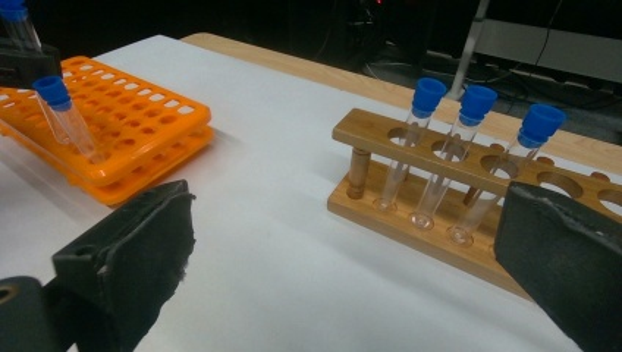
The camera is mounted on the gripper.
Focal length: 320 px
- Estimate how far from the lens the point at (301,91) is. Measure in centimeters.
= 43.6
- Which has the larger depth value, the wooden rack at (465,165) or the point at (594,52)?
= point at (594,52)
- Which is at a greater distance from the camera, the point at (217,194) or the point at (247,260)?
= point at (217,194)
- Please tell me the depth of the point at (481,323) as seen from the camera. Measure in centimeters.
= 20.5
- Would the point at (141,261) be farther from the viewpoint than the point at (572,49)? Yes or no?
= no
